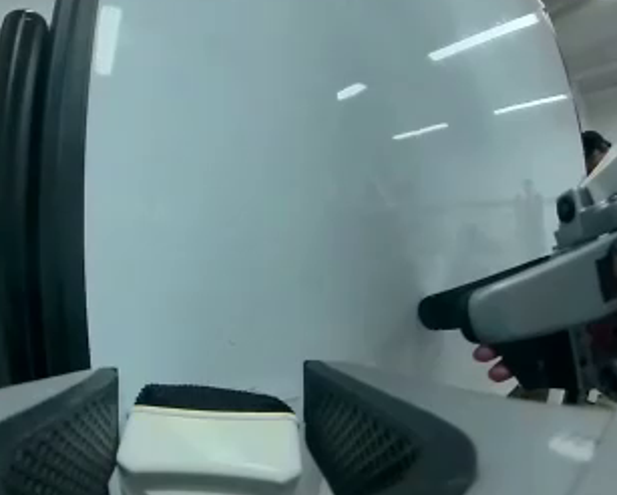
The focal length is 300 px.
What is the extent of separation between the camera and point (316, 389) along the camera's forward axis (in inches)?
3.57

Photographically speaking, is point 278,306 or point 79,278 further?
point 278,306

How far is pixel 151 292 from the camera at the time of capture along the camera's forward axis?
11.3 cm

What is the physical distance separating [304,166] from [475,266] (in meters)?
0.20

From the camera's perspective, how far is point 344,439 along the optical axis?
0.08 m

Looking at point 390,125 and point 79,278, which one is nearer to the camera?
point 79,278

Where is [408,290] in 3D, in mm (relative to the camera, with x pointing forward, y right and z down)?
(213, 68, 29)

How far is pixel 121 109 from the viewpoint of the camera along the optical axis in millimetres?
102

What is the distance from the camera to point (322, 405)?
87 millimetres

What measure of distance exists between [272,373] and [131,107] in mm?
143

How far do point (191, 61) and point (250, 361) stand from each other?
0.15m

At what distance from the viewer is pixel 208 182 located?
0.416ft

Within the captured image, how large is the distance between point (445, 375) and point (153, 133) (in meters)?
0.27

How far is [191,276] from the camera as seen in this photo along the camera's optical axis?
12.4cm

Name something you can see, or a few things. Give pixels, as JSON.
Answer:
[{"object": "eraser", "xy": [210, 447]}]

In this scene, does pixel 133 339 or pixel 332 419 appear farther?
pixel 133 339

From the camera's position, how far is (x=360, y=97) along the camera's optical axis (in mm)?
186

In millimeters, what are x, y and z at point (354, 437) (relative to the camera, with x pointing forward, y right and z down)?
(74, 14, 47)
